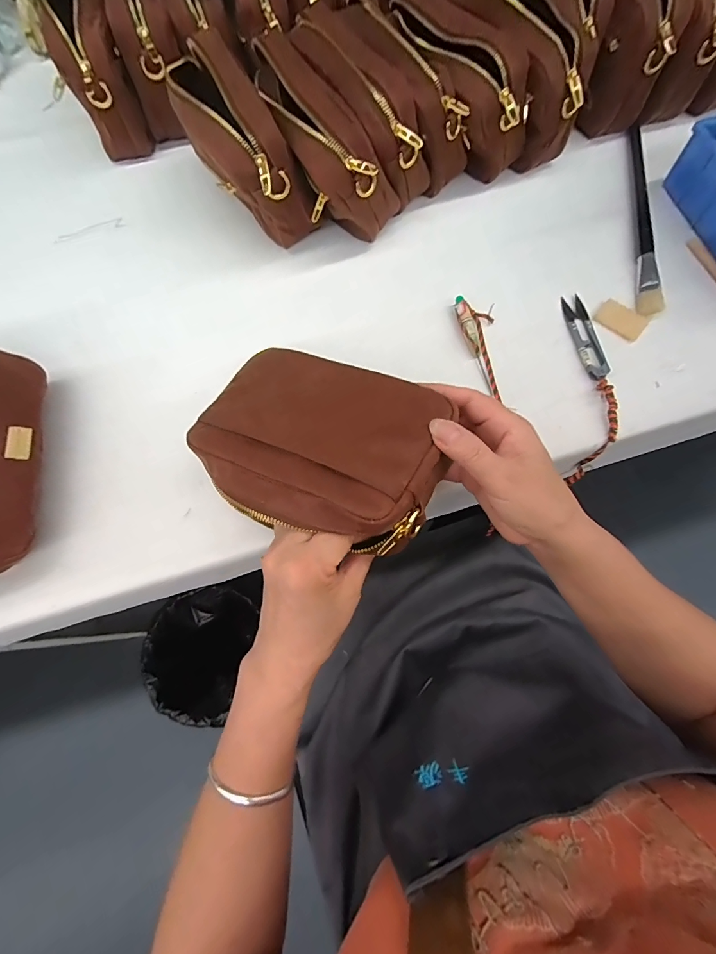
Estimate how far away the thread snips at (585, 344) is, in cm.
39.1
